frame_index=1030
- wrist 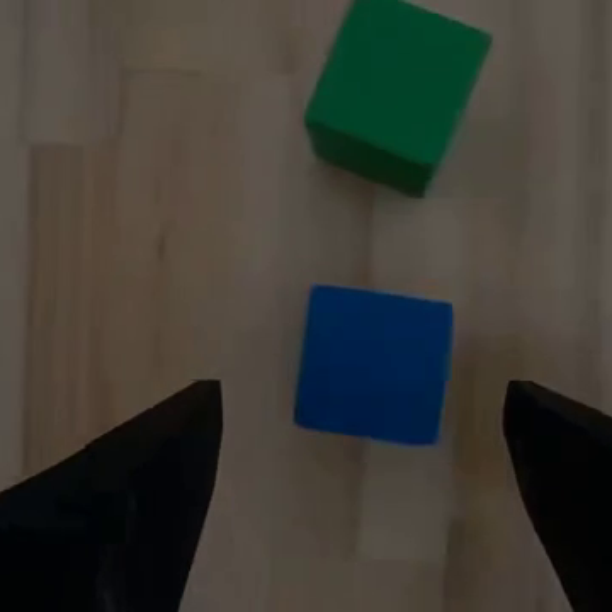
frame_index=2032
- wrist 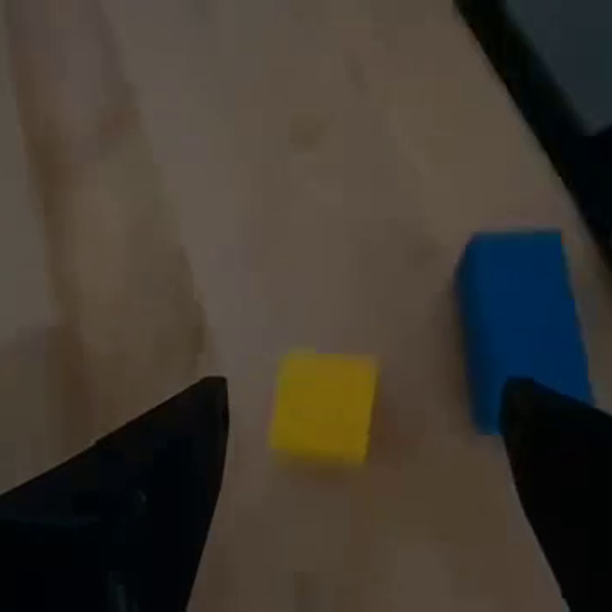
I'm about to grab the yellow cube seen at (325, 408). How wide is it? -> 2.9 centimetres
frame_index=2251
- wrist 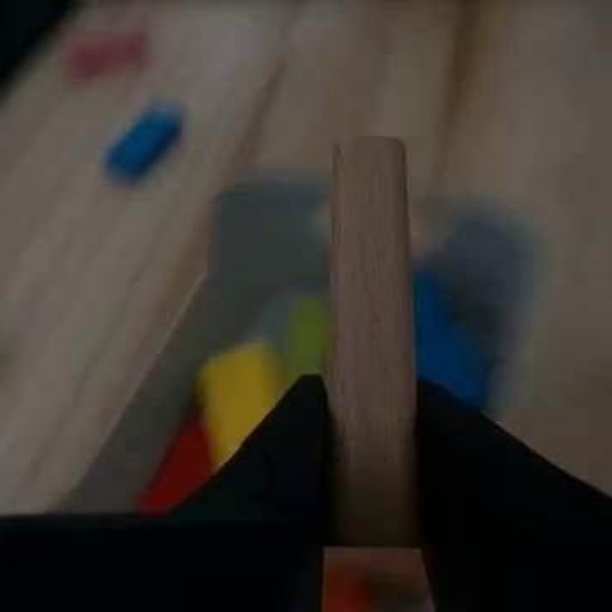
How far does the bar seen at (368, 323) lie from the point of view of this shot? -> 9.5 centimetres
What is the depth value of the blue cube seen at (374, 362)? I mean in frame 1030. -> 10.9 centimetres
